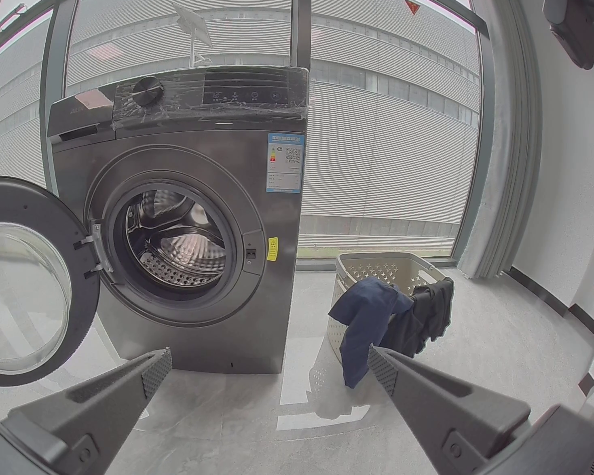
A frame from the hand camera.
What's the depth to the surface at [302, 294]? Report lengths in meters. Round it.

Around 1.10 m.

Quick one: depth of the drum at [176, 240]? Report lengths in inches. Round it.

Around 28 in.

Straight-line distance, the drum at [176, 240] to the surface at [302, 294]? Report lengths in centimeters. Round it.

Around 69 cm.

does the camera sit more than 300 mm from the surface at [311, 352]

Yes.

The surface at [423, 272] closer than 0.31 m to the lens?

No.

